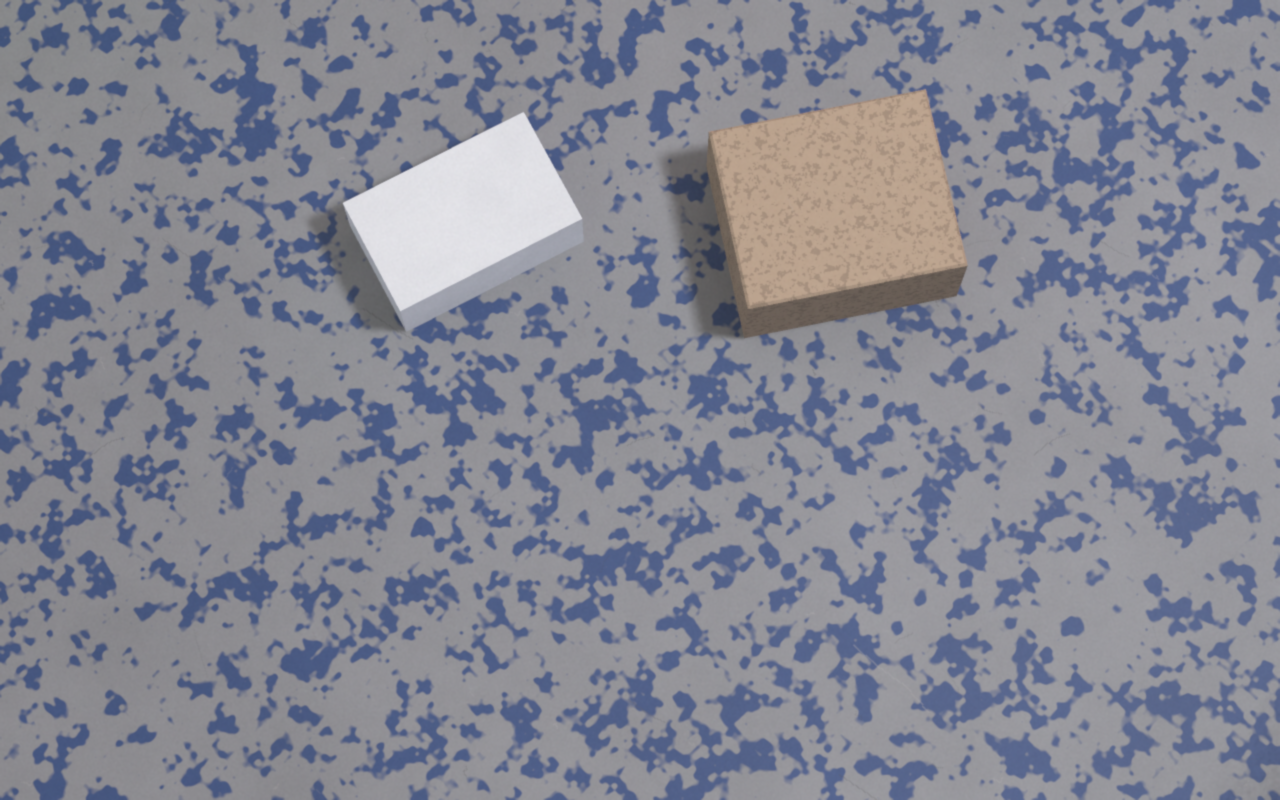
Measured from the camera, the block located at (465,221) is 923 mm away.
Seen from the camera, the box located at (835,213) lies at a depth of 912 mm.
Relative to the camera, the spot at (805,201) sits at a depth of 912 mm.
